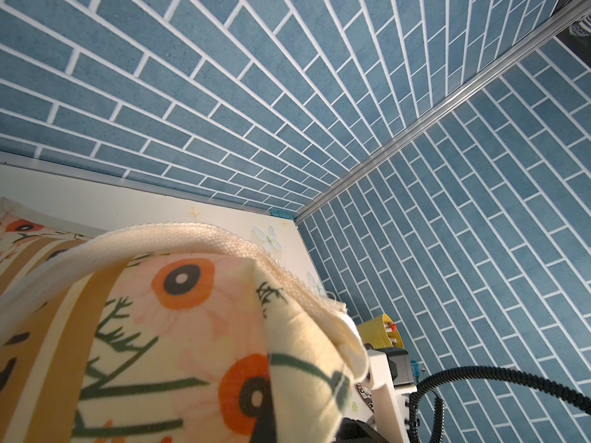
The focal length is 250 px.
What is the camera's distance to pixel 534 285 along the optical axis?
658 mm

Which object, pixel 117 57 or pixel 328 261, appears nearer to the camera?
pixel 117 57

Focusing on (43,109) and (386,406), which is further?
(43,109)

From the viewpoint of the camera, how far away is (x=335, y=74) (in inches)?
19.63

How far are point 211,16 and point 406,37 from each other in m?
0.374

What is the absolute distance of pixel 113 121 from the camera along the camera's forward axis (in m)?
0.377

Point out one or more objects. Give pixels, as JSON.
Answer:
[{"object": "strap handle", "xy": [175, 234]}, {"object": "bag", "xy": [168, 344]}]

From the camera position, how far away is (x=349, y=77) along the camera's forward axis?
52.5cm

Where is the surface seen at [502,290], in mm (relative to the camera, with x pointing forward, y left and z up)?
(689, -557, -177)

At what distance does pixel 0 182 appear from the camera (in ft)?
0.981

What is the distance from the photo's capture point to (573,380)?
2.000 ft

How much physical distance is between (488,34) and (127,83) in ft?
2.472

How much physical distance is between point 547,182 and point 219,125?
0.806 m

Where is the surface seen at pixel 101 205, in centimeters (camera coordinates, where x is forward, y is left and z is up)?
(38.6, 31.3, 2.3)

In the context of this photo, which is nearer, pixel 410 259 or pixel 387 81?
pixel 387 81

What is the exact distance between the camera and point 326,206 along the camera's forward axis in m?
0.951

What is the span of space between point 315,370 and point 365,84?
0.604 m

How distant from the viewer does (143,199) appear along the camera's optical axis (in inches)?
17.92
